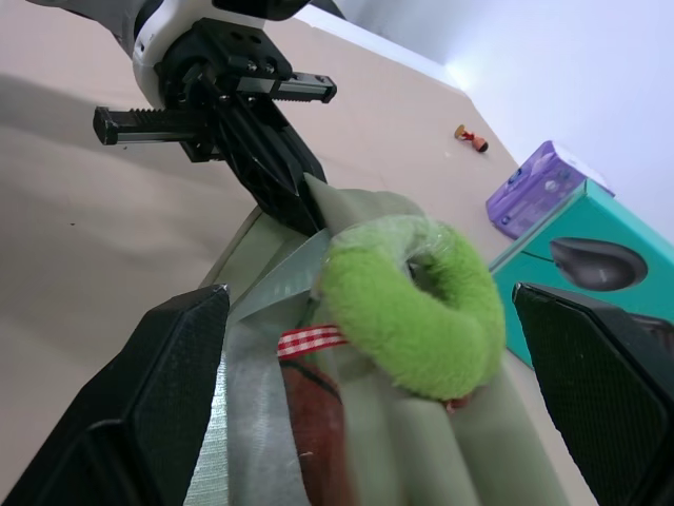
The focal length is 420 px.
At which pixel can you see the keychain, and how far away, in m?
(416,305), 0.114 m

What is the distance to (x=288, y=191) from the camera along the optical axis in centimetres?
16.8

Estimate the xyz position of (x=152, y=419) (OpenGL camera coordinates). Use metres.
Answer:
(-0.027, -0.025, -0.061)

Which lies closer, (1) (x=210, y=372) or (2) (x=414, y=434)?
(1) (x=210, y=372)

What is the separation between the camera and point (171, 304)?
0.272 ft

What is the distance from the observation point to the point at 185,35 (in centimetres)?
18.1

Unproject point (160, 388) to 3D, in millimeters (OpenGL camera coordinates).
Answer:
(-27, -21, -64)

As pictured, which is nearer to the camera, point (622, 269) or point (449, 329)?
point (449, 329)

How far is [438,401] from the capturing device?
0.379 ft

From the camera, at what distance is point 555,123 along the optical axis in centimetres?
69.6

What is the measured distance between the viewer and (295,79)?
20.7cm

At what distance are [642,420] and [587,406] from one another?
1.3 cm

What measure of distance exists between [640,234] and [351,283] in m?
0.290

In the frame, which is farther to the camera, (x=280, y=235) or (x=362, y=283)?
(x=280, y=235)

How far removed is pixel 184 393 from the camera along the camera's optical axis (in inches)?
2.85

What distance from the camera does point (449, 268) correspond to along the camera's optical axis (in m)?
0.138

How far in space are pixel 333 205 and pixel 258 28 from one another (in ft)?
0.358

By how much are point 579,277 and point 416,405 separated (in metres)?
0.294
